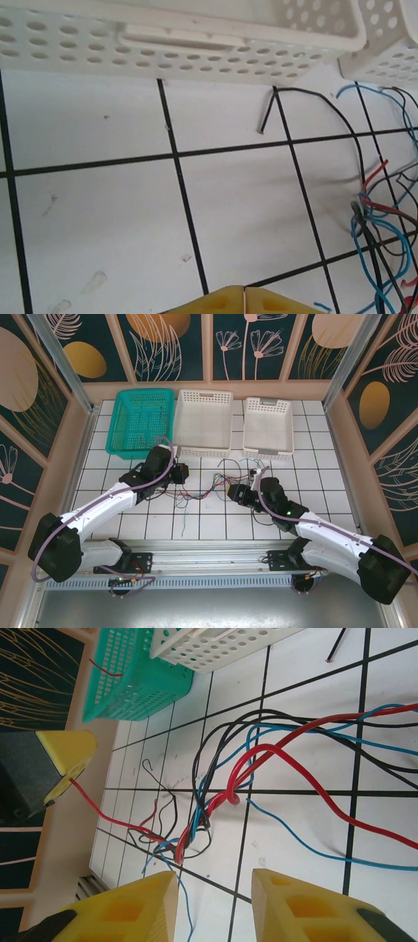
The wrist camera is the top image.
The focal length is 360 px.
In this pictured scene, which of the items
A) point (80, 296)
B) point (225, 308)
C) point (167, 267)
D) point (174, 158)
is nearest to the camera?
point (225, 308)

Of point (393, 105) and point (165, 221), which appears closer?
point (165, 221)

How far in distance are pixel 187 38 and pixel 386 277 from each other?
24.8 centimetres

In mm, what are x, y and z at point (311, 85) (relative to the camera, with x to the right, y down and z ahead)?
(94, -65, 322)

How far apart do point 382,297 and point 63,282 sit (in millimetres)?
220

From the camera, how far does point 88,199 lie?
22.2cm

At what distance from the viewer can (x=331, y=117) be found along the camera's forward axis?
0.32m

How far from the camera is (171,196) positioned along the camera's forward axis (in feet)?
0.79

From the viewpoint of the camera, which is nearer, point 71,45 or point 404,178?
point 71,45

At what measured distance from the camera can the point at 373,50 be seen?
30.0cm

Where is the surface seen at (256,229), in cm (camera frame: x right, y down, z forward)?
(3.5, 5.3, 25.7)

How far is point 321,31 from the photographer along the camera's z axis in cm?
27.3

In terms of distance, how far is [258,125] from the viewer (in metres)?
0.29

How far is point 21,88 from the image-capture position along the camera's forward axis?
229mm

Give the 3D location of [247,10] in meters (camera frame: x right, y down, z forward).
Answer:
(0.034, -0.128, 0.316)

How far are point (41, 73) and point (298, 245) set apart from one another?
0.699 ft

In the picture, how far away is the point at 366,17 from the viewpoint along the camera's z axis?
1.007 feet

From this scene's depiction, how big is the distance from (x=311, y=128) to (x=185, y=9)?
0.14 metres

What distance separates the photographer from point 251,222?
0.844 feet

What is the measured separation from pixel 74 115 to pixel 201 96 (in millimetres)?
91

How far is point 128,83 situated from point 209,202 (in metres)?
0.10

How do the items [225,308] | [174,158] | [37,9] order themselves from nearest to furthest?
[225,308]
[37,9]
[174,158]

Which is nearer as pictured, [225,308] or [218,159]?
[225,308]
